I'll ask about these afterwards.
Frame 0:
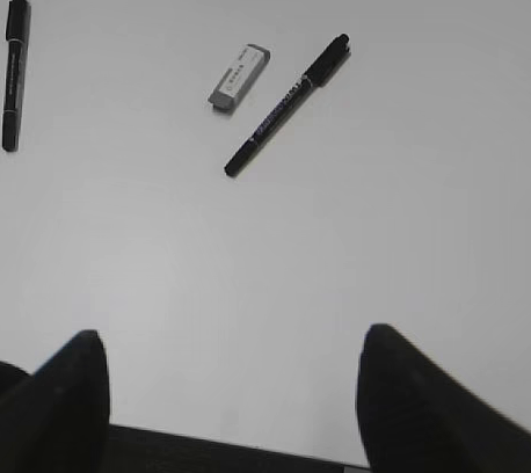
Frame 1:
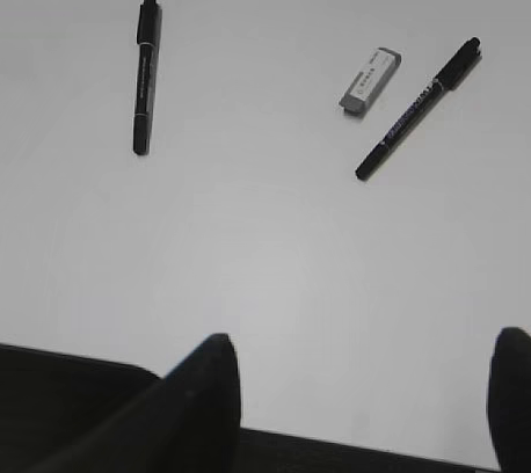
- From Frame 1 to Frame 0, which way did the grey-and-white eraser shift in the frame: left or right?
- Left.
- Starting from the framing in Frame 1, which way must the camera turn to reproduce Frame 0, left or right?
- Right.
